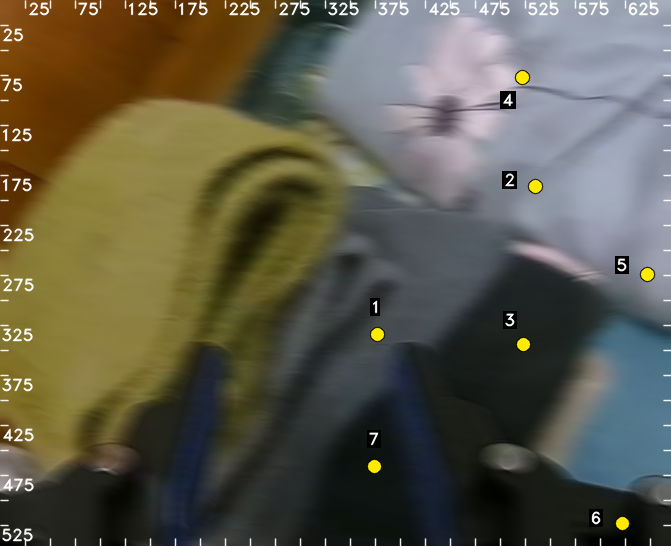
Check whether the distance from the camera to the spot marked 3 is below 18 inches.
Yes.

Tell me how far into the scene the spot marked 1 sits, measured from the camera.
7.5 inches.

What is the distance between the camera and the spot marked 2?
13.4 inches.

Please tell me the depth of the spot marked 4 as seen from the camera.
14.1 inches.

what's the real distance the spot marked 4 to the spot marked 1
10.4 inches.

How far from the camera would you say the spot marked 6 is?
2.7 inches.

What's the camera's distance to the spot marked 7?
7.3 inches.

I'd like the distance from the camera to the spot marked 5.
11.3 inches.

